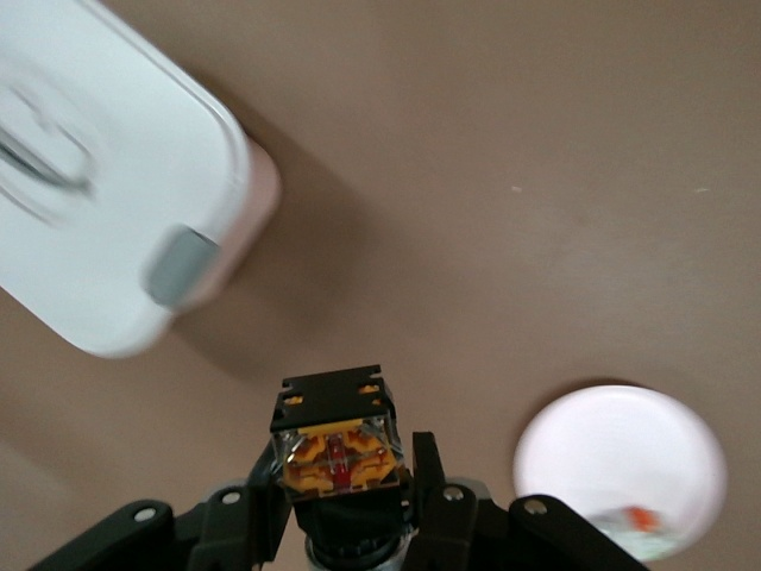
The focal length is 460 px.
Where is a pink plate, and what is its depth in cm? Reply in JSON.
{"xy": [618, 465], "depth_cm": 46.3}
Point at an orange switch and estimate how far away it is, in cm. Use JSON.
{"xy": [335, 446], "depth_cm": 12.4}
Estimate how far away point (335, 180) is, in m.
0.489
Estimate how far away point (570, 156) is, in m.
0.445
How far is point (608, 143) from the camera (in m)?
0.437
